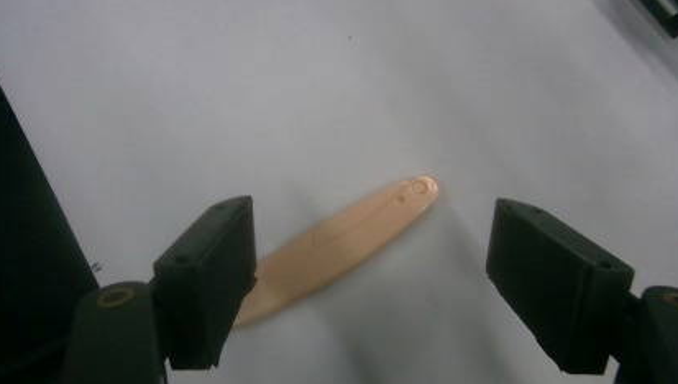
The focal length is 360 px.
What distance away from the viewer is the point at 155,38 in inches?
5.28

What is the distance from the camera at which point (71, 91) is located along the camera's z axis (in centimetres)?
13.1

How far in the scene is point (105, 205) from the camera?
0.12 m

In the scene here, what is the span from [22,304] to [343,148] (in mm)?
119

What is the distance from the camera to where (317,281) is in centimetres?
11.5

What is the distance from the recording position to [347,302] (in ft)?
0.38

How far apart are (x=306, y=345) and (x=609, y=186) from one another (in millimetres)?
114

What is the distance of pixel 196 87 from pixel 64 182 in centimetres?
5.7

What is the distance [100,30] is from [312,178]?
10.1 centimetres

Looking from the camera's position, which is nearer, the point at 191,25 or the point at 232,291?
the point at 232,291

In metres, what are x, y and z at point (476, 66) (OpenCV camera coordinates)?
(0.050, -0.045, 0.128)

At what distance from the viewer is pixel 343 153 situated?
12.4 centimetres

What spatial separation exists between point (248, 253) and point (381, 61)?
0.08 meters

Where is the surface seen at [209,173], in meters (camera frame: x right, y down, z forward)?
(-0.045, -0.007, 0.124)

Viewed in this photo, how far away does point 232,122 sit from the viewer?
0.13 m

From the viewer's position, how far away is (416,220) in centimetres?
11.8

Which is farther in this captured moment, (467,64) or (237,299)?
(467,64)

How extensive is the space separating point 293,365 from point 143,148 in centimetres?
9.1

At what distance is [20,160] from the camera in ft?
0.41

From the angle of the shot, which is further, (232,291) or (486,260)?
(486,260)

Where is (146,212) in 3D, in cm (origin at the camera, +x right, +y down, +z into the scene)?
(-6.6, 0.7, 12.3)
